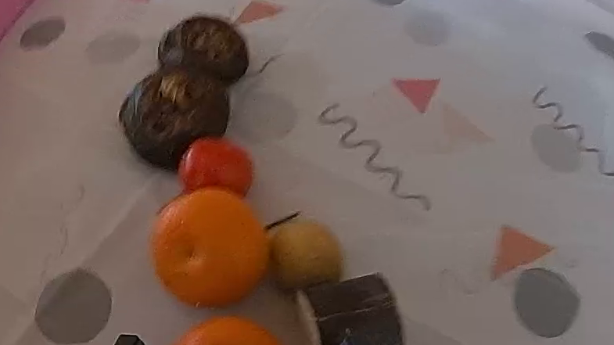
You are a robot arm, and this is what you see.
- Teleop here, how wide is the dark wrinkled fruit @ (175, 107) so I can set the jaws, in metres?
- 0.048 metres
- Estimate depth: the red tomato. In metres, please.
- I'd estimate 0.186 metres.
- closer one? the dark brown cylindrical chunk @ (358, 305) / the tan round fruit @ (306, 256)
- The dark brown cylindrical chunk is the nearer one.
